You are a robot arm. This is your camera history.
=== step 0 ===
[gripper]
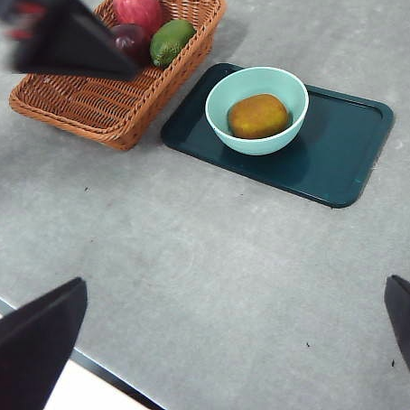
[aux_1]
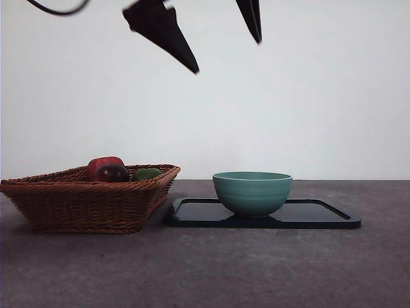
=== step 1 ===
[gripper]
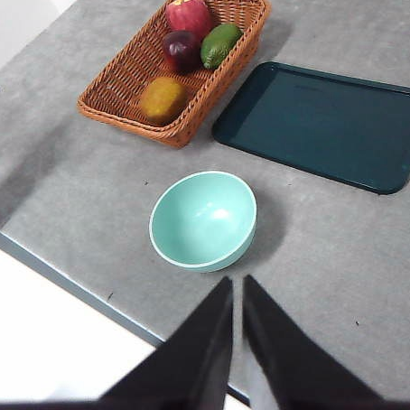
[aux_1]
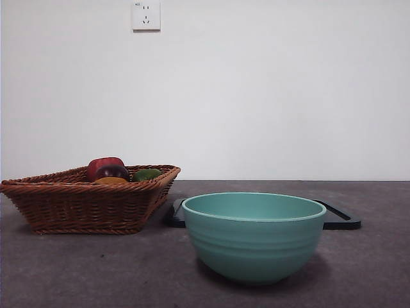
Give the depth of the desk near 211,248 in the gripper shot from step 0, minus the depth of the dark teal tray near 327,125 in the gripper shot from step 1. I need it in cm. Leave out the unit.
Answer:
-9.2
